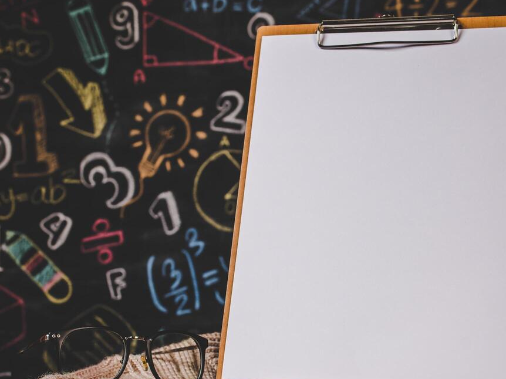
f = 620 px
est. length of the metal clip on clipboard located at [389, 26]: 104 millimetres
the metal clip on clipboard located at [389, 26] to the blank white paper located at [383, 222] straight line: 148 millimetres
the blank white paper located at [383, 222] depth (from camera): 431 millimetres
